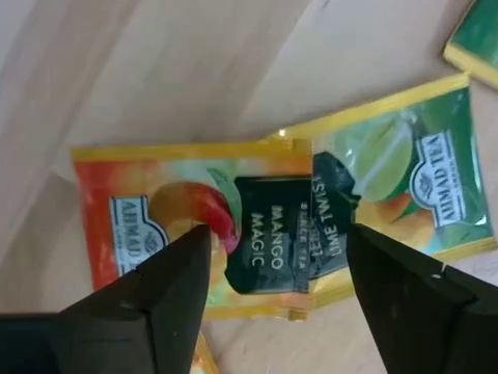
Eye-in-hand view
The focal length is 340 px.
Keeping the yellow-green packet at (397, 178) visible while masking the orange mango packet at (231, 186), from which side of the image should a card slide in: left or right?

Left

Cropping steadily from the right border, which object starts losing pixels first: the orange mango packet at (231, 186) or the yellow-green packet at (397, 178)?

The yellow-green packet

